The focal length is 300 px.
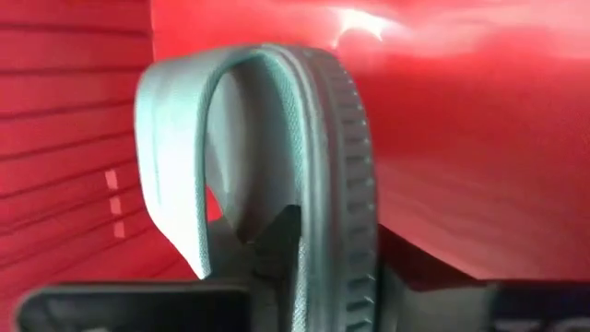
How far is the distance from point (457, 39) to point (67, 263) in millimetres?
348

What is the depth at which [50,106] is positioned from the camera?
22.8 cm

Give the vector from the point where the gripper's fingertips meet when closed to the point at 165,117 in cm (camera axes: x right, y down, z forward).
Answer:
(-6.9, -4.2, 2.4)

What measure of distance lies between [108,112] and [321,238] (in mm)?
268

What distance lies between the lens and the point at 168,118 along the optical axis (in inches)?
5.14

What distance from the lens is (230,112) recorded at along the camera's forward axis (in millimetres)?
160

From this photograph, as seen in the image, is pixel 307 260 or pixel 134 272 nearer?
pixel 307 260

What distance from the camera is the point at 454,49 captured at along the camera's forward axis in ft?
0.512

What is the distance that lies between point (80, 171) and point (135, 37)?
130 mm

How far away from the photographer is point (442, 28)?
157 mm

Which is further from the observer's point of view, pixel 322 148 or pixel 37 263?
pixel 37 263

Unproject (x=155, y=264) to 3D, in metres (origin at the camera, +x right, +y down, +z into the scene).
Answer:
(-0.139, 0.094, 0.290)

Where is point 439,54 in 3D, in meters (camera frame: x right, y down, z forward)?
(0.077, -0.061, 0.161)

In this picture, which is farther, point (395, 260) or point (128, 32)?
point (128, 32)

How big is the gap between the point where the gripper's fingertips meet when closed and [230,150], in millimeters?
85

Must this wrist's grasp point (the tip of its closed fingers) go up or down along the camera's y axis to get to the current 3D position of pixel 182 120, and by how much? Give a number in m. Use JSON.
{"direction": "up", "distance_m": 0.038}

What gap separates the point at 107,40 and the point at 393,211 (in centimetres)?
25.8

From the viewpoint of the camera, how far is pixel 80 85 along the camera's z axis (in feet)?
0.781

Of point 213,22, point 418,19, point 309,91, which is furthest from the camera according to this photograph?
point 213,22

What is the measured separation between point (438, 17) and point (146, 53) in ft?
0.798

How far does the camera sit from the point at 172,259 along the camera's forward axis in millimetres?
300

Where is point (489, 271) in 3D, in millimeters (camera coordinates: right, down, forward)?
(115, 61, 176)

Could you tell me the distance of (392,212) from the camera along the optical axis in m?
0.199

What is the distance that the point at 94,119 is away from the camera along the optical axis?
10.20 inches

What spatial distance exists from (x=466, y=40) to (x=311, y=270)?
146 millimetres

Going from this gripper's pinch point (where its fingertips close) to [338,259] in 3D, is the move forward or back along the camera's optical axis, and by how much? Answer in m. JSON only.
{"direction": "back", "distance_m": 0.034}

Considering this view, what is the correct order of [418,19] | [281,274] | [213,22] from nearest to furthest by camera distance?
1. [281,274]
2. [418,19]
3. [213,22]
